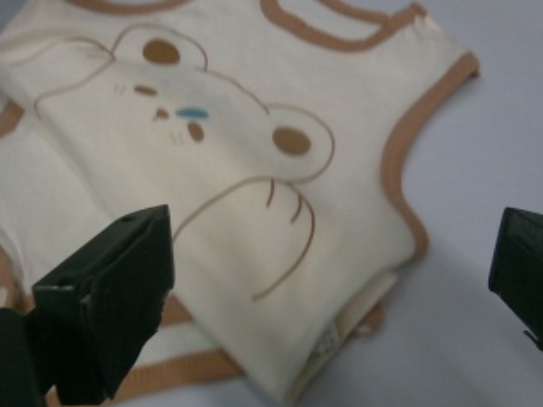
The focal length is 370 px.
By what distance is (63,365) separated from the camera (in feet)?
0.204

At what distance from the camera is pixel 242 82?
0.740 ft

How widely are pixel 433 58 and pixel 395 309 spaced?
16.4 centimetres

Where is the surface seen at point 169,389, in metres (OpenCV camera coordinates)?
(-0.038, 0.070, 0.141)

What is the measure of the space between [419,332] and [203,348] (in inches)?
3.40

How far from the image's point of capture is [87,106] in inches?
8.10

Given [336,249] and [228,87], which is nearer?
[336,249]

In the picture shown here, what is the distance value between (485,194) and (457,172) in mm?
17

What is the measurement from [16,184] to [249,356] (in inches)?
5.94

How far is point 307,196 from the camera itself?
180 mm

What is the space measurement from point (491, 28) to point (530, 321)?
9.37 inches

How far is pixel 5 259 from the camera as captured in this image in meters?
0.172

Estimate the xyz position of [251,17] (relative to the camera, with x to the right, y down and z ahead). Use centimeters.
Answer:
(-1.4, -13.1, 26.1)

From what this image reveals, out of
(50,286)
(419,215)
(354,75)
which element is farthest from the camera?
(354,75)

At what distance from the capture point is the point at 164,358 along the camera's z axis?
14.6 centimetres

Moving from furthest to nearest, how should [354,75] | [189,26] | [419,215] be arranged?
1. [189,26]
2. [354,75]
3. [419,215]

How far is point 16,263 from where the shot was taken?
0.173 metres

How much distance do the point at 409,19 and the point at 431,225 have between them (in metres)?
0.162

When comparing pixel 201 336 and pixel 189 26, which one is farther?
pixel 189 26

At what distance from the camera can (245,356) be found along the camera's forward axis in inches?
5.52

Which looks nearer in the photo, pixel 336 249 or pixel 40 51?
pixel 336 249

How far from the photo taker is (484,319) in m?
0.145

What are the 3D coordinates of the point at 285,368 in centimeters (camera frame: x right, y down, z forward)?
(0.5, 6.1, 13.7)
